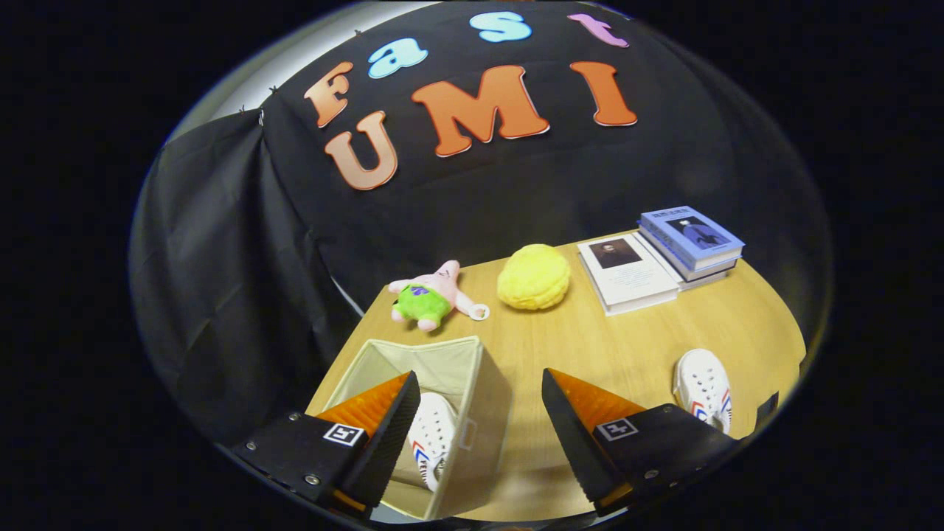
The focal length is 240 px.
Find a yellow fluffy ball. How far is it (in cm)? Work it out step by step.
Position in the image: (532, 276)
Endpoints: (497, 277), (570, 277)
Size in pixels = 570 - 497 = 73 px
Actual size: about 14.7 cm
Distance = focal length * actual size / size in pixels = 240 * 14.7 / 73 = 48.3 cm
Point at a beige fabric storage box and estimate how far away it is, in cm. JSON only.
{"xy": [482, 384], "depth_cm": 22.9}
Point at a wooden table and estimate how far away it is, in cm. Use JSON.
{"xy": [627, 338], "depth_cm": 34.9}
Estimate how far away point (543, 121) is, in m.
0.547
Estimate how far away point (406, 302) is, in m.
0.502
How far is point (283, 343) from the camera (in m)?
0.692
